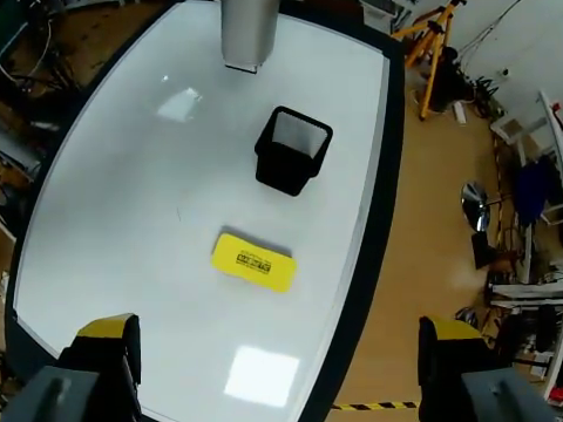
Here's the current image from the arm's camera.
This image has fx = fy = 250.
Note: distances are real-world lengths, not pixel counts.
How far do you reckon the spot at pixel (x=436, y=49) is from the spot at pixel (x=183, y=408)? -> 193.7 cm
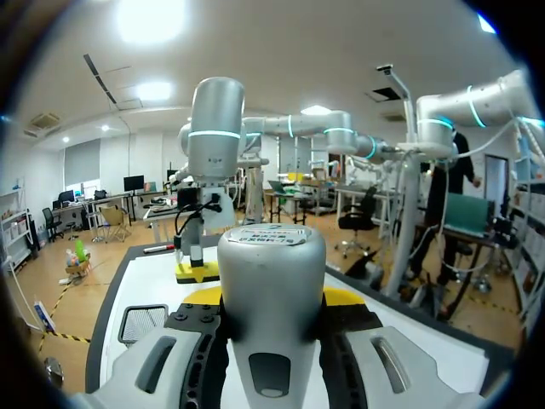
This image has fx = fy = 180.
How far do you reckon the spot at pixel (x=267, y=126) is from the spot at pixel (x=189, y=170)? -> 58.0 cm
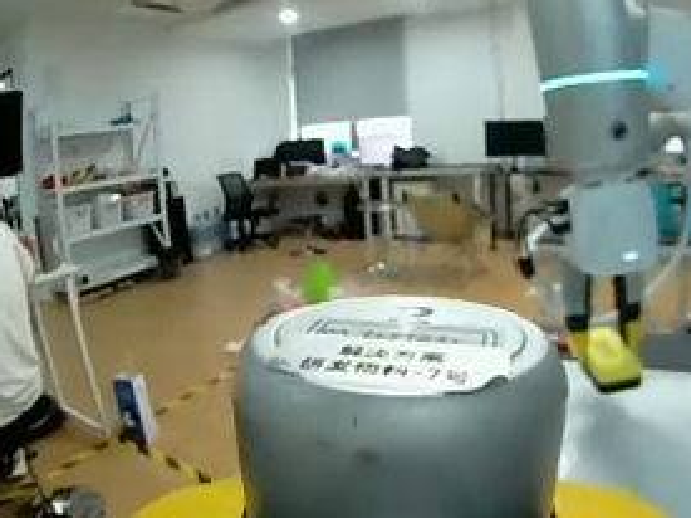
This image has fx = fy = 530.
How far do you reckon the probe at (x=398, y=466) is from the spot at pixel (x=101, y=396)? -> 276.8 cm
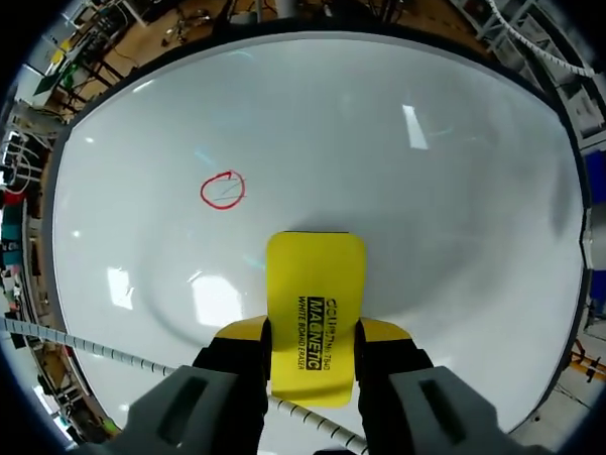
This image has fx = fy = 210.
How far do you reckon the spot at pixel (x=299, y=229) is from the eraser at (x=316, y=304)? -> 5.1 cm
